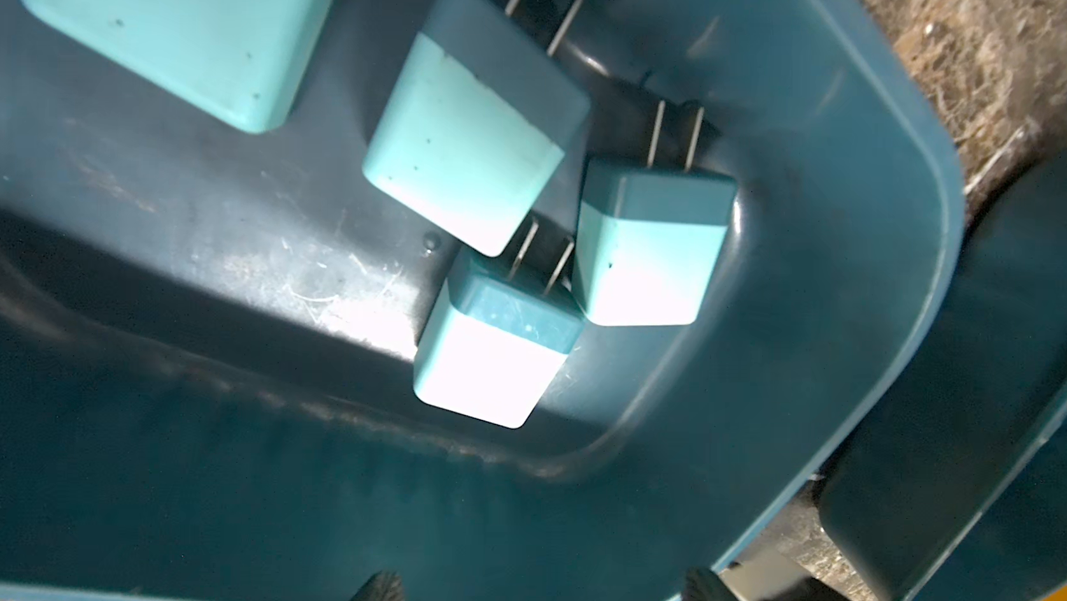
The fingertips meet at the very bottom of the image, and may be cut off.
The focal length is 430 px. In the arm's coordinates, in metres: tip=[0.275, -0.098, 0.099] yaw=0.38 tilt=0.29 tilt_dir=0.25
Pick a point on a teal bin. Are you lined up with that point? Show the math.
Teal bin: pixel (994, 477)
Going straight down, the gripper lands at: (491, 428)
Offset right in the image ≈ 0.190 m
Offset up in the image ≈ -0.033 m
Image right, in the arm's axes = (cos(yaw), sin(yaw)) = (cos(0.38), sin(0.38)) = (0.929, 0.371)
Image up, in the arm's axes = (-sin(yaw), cos(yaw)) = (-0.371, 0.929)
Move = offset right × image right + offset up × image up = 0.190 × (0.929, 0.371) + (-0.033) × (-0.371, 0.929) = (0.189, 0.040) m
Target = tip + move = (0.275, -0.098) + (0.189, 0.040) = (0.464, -0.058) m
Distance to move = √(0.189² + 0.040²) = 0.193 m
Lined up (within 0.02 m)? 0.193 ≥ 0.02, so no
